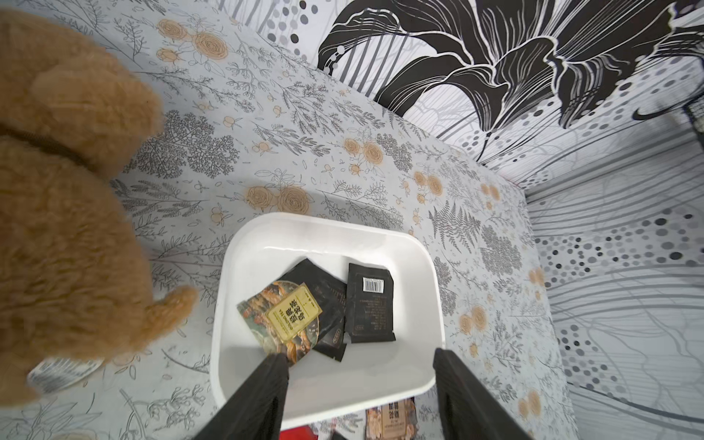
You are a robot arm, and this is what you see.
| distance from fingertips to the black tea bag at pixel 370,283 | 23.0 centimeters |
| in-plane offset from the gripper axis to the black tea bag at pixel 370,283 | 1.9 centimeters right; 12.5 centimeters down |
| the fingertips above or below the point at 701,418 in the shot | above |
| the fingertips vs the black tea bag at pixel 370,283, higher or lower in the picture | lower |
